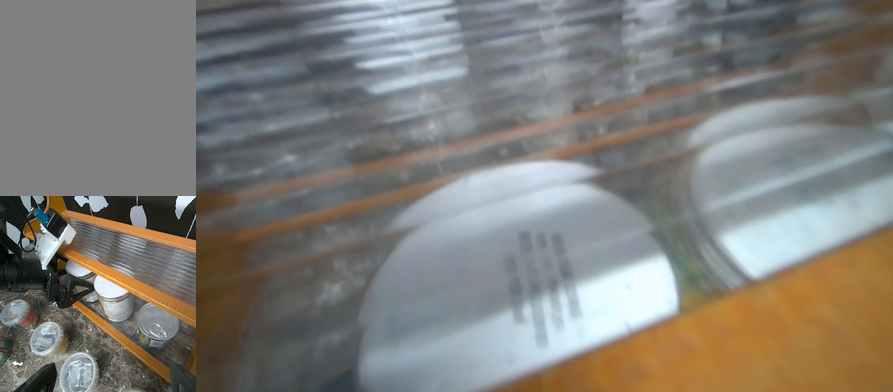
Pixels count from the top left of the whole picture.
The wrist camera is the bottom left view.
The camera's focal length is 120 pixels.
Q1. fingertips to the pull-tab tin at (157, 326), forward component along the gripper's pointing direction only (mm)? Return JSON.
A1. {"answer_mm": 114}

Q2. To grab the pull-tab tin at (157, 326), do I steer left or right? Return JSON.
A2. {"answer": "right"}

